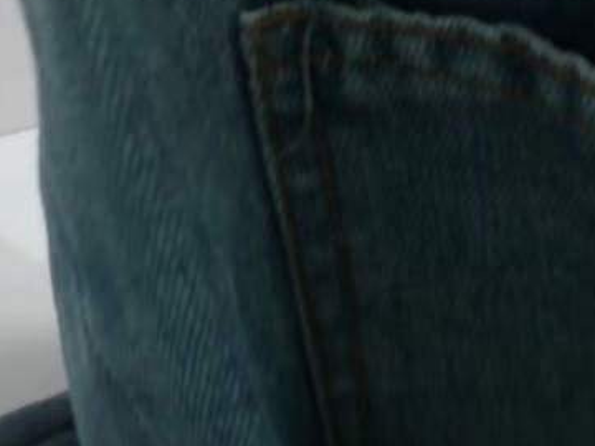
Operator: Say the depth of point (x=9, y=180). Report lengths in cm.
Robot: approx. 38 cm
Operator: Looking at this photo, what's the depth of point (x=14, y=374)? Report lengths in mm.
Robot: approx. 295 mm
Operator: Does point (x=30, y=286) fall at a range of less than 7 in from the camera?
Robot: nope
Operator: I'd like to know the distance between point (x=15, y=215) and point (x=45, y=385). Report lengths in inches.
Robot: approx. 3 in
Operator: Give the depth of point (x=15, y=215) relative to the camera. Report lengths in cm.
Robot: approx. 36 cm
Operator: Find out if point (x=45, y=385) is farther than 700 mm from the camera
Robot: nope
